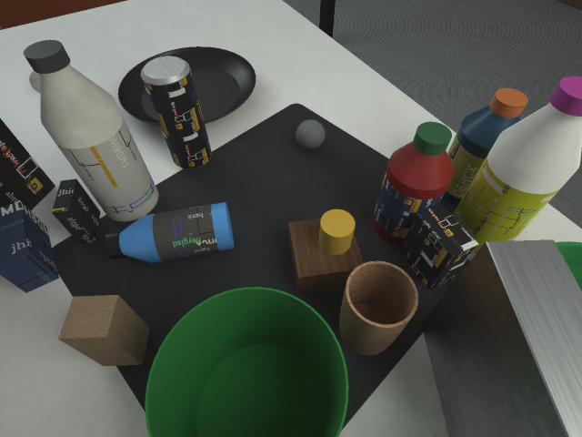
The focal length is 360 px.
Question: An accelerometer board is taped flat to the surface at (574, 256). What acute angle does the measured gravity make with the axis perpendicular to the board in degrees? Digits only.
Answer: 87

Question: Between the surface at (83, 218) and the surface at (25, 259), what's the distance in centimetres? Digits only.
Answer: 6.8

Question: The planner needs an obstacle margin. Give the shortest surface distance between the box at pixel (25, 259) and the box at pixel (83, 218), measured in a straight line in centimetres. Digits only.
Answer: 2.9

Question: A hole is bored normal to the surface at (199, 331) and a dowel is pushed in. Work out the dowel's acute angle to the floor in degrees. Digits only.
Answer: 2

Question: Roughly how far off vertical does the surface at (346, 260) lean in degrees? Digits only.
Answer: 90

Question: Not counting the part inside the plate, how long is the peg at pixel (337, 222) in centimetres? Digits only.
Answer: 3.2

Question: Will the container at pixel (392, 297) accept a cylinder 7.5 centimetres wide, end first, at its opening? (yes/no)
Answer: no

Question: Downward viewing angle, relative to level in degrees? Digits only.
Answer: 53

